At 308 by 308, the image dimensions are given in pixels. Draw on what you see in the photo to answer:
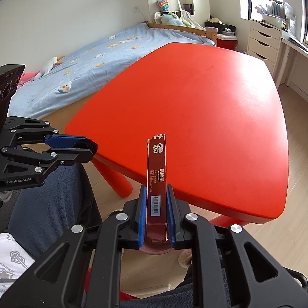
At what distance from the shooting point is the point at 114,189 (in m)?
0.642

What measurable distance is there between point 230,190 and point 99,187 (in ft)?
2.335

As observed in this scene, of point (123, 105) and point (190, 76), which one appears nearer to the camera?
point (123, 105)

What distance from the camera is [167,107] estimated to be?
0.312 m

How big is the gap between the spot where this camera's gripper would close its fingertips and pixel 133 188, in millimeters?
617

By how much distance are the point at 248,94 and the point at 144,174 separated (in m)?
0.346

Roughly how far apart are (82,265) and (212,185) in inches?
7.76

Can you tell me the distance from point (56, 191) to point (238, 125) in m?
0.393

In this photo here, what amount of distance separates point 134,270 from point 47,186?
1.796ft

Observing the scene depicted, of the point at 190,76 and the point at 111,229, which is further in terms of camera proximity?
the point at 190,76

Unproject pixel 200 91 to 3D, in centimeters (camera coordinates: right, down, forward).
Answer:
(11.6, -15.7, 33.1)

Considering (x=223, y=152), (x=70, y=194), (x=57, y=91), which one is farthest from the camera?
(x=57, y=91)

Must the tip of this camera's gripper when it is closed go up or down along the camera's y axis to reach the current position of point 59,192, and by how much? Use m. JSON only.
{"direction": "down", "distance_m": 0.042}

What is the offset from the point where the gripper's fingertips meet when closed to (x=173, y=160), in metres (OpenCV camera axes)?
(0.029, -0.025, 0.107)

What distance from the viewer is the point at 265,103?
11.18 inches

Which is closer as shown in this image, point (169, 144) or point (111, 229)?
point (111, 229)

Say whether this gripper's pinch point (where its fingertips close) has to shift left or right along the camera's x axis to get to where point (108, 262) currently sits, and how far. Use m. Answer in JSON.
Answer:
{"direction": "left", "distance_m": 0.021}

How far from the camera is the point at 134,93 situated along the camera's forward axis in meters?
0.364

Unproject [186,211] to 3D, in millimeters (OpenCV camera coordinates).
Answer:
(21, 37, 88)

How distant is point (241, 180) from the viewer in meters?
0.197

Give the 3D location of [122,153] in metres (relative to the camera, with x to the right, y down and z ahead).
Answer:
(-0.057, -0.002, 0.260)

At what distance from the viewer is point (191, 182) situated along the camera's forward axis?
211 mm

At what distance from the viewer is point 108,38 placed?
47.46 inches

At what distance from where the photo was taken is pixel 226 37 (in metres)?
1.283

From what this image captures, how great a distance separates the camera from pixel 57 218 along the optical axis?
227mm

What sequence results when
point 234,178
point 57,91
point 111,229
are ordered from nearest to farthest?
point 111,229, point 234,178, point 57,91

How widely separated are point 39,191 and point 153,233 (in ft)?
0.816
